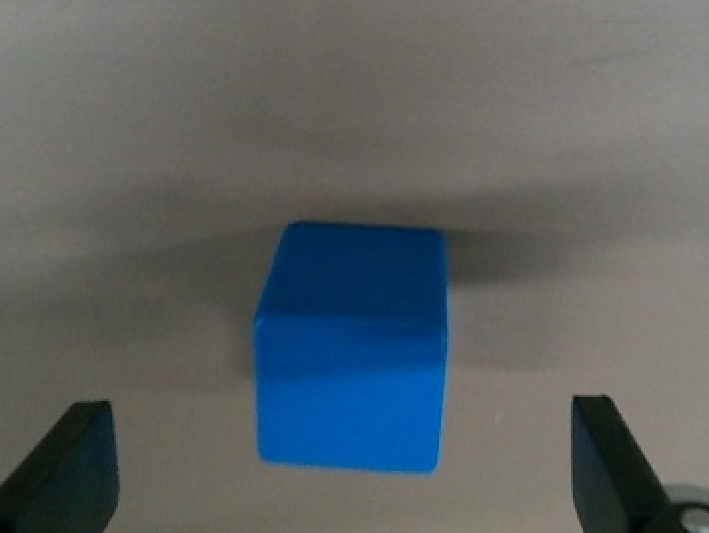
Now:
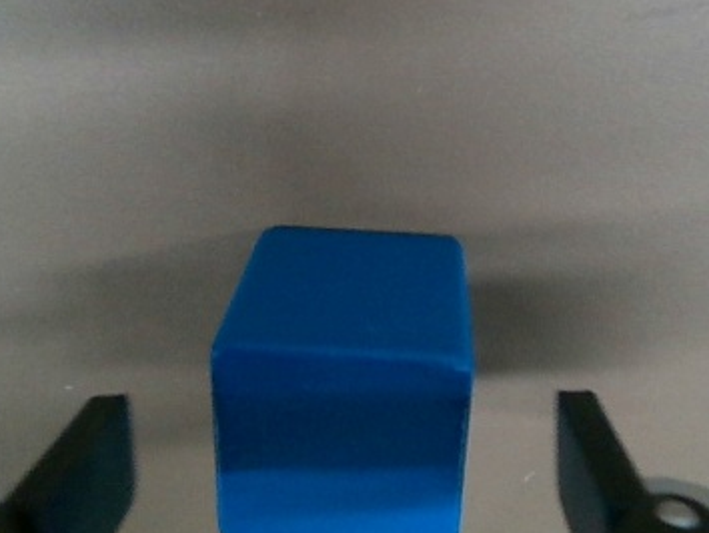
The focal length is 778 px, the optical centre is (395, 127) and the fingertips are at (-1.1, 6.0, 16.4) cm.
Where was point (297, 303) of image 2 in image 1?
[317, 283]
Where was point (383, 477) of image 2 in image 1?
[381, 414]
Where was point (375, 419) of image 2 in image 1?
[375, 372]
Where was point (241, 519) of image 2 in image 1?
[275, 444]
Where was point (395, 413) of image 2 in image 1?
[390, 368]
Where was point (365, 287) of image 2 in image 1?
[369, 271]
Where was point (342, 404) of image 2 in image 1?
[351, 360]
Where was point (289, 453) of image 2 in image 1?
[312, 396]
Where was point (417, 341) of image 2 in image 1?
[407, 313]
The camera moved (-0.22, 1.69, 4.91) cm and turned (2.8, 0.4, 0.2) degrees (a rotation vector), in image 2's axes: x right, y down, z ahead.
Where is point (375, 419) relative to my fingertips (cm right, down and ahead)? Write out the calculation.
In image 1: (375, 372)
Lens distortion: small
With the camera's turn undone = (375, 372) rotated by (-2.8, -0.4, -0.2) degrees = (370, 415)
Parallax in x = 370 - 375 = -5 px, too small to triangulate
Depth by eye: about 14.9 cm
Right of the camera = (x - centre x) * depth / focal length = (375 - 395) * 14.9 / 778 = -0.4 cm
Down from the camera = (y - centre y) * depth / focal length = (419 - 127) * 14.9 / 778 = 5.6 cm
Offset = (right, down, depth) - fingertips = (-0.4, 5.6, 14.9) - (-1.1, 6.0, 16.4) = (0.7, -0.4, -1.5) cm
Between the fingers? yes
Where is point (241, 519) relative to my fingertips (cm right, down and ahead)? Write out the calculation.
In image 1: (275, 444)
Lens distortion: small
With the camera's turn undone = (275, 444) rotated by (-2.8, -0.4, -0.2) degrees = (268, 490)
Parallax in y = 490 - 519 = -29 px
Pixels from centre = 490 - 127 = 363 px
Depth = (focal length * move down - pixels from centre * move ahead) / parallax = (778 * 1.69 - 363 * 4.91) / (-29) = (1314.82 - 1782.33) / (-29) = -467.51 / (-29) = 16.1 cm
Right of the camera = (x - centre x) * depth / focal length = (241 - 395) * 16.1 / 778 = -3.2 cm
Down from the camera = (y - centre y) * depth / focal length = (519 - 127) * 16.1 / 778 = 8.1 cm
Offset = (right, down, depth) - fingertips = (-3.2, 8.1, 16.1) - (-1.1, 6.0, 16.4) = (-2.1, 2.1, -0.3) cm
Between the fingers? no
